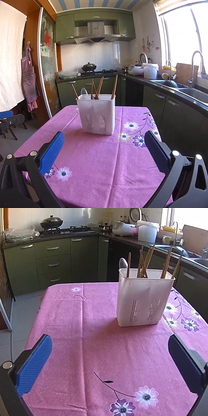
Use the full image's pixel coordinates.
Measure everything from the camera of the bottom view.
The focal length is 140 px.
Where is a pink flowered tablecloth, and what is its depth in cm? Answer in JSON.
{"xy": [102, 352], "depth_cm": 32.0}
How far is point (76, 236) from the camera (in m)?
1.65
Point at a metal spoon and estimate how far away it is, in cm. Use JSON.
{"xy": [123, 263], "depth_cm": 36.2}
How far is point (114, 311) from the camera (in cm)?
46.4
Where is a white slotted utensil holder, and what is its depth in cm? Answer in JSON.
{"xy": [144, 298], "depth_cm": 35.2}
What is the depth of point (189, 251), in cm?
116.0
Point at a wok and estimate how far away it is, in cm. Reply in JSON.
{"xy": [52, 223], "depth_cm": 153.3}
